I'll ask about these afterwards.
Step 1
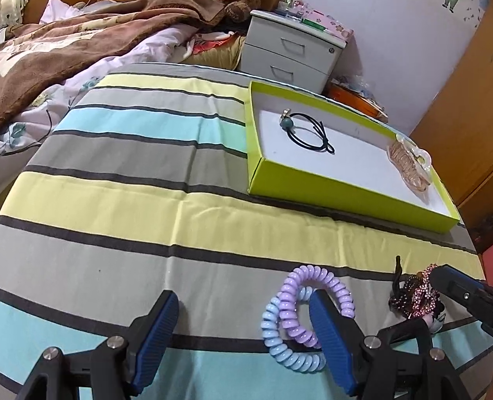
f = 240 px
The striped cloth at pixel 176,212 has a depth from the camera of 6 inches.
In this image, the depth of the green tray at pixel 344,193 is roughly 7 inches.
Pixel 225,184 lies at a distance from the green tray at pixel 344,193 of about 4 inches.
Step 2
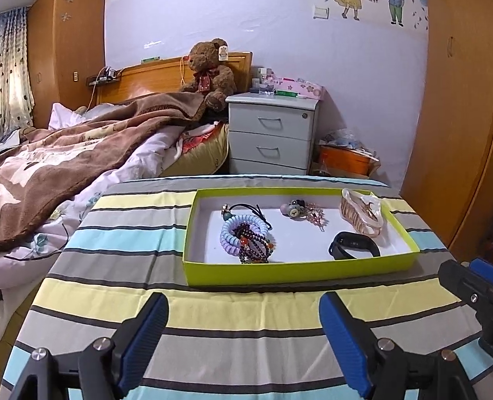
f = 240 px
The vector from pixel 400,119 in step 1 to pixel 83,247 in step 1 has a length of 64 inches.
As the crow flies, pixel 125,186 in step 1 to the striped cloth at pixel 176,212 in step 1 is 2 inches.
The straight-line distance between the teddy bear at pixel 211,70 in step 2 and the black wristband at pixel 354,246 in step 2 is 47 inches.
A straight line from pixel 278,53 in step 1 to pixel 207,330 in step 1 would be 41 inches long.
